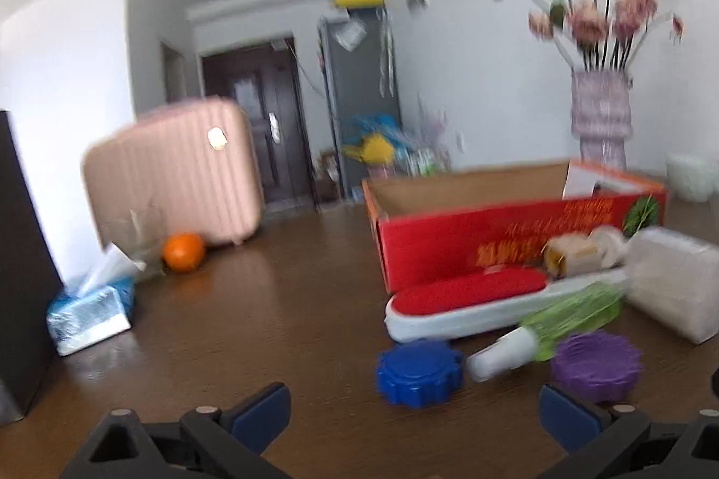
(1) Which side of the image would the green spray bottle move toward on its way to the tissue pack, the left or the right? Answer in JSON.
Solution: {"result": "left"}
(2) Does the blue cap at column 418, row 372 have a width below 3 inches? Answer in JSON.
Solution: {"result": true}
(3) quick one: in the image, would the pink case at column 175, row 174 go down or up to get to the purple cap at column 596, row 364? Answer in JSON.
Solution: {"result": "down"}
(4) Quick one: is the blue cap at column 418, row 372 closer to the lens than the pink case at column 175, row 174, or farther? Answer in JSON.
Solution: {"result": "closer"}
